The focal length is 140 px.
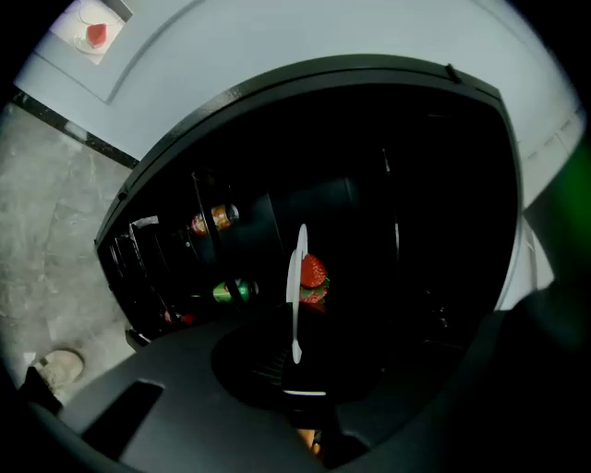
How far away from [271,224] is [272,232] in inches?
0.84

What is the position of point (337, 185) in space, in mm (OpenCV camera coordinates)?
(96, -118, 303)

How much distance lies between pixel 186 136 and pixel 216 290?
35.6cm

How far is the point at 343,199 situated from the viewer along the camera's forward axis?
1.014 ft

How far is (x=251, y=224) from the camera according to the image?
0.342m

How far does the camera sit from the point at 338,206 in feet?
1.032

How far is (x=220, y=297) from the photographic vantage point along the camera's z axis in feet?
1.078

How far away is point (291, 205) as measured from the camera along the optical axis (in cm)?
32.5

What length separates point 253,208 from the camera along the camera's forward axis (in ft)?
1.092

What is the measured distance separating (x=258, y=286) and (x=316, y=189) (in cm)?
29.7

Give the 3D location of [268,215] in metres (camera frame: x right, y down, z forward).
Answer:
(-0.067, -0.051, 0.334)

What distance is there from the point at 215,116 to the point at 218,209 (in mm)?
248

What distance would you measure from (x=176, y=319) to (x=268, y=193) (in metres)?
0.426

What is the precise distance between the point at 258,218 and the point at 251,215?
0.060 ft

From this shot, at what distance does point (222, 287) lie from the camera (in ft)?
1.089

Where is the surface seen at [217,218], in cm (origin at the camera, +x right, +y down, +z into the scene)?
(-18.6, -4.3, 30.5)

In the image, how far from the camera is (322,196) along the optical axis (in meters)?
0.313

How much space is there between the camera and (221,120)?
9.1cm
